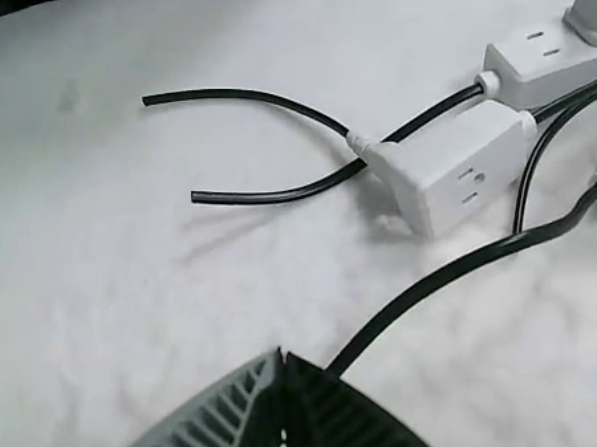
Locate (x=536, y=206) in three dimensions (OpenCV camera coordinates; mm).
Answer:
(86, -6, 215)

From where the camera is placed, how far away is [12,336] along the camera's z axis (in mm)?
246

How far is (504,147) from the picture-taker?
0.208 metres

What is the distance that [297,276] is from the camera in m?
0.226

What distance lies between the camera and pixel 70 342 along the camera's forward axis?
236 mm

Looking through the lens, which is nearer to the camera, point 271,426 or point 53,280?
point 271,426

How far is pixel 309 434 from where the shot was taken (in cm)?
10.7

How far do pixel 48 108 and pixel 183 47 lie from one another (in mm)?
82

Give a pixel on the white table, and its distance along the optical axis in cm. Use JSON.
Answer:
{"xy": [68, 243], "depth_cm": 27.1}

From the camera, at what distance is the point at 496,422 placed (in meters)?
0.173

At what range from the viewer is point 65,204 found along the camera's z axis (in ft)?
0.943

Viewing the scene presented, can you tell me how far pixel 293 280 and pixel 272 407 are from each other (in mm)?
110

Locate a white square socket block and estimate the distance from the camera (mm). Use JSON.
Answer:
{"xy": [458, 170], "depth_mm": 201}

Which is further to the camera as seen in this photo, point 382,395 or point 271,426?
point 382,395

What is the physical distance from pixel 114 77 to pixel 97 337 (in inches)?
6.58

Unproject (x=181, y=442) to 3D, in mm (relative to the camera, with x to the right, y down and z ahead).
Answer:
(-19, 35, 96)

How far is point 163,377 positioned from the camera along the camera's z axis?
214mm

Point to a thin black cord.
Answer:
[451, 276]

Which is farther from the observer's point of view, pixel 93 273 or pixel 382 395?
pixel 93 273

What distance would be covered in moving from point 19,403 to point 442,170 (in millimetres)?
176
